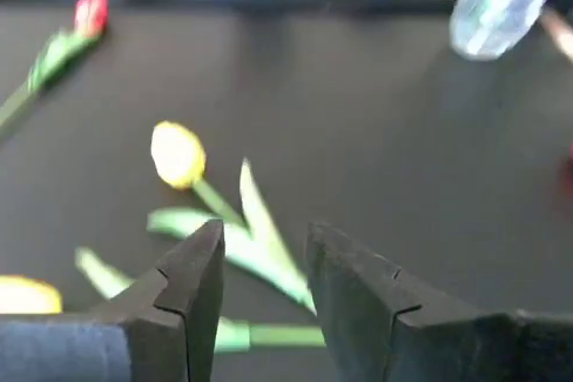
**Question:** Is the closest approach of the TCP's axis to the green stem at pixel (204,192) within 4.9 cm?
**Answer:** No.

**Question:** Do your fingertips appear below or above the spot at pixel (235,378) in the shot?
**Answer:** Above.

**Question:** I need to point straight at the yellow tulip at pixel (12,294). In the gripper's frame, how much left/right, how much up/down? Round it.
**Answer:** Left: 13 cm / down: 8 cm.

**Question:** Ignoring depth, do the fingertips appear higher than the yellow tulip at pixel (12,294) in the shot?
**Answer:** Yes.

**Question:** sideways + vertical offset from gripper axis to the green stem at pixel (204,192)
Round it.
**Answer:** Left: 3 cm / down: 6 cm.

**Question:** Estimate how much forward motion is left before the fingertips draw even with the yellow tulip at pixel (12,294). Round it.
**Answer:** 8 cm.

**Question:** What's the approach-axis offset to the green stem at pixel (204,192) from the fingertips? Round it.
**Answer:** 17 cm.

